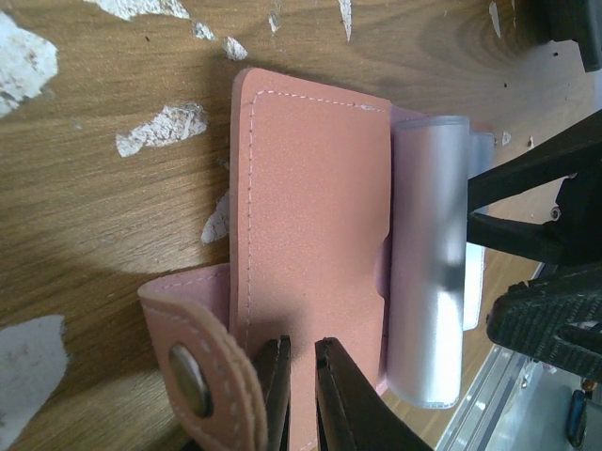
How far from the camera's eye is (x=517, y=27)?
0.741ft

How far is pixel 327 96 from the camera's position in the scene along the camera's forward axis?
9.0 centimetres

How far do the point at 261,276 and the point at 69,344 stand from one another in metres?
0.039

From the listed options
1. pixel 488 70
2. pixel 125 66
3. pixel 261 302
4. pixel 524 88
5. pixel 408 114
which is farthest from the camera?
pixel 524 88

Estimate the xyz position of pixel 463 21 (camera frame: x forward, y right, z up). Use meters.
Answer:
(0.167, 0.075, 0.095)

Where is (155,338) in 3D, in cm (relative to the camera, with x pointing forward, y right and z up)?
(6.8, -2.7, -2.0)

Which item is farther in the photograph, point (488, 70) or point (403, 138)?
point (488, 70)

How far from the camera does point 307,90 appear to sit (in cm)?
8.5

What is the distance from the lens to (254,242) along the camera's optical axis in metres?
0.082

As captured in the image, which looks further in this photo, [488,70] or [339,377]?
[488,70]

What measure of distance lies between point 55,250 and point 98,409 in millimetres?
31

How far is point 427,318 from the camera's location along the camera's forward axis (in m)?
0.118

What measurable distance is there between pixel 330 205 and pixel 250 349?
41mm

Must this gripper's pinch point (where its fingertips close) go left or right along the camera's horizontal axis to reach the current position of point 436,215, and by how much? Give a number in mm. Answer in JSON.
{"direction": "right", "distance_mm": 41}

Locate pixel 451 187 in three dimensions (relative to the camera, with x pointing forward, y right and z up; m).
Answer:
(0.112, 0.046, 0.013)

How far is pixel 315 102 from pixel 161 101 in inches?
1.38

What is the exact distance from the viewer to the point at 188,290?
7.8cm

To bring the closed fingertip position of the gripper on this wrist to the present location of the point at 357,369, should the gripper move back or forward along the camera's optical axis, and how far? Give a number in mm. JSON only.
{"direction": "back", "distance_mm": 22}

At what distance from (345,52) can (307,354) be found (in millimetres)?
89

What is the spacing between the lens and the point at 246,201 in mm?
78

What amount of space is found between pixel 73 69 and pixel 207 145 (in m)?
0.027

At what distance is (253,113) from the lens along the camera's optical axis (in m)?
0.075

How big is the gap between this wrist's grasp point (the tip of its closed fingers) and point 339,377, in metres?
0.027

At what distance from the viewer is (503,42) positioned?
21.0cm

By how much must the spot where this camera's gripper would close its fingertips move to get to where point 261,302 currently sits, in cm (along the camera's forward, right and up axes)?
(-0.9, -1.0, 1.7)

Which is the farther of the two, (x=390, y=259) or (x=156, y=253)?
(x=390, y=259)

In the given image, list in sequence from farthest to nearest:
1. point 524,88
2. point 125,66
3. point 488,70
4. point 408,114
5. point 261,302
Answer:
point 524,88
point 488,70
point 408,114
point 261,302
point 125,66
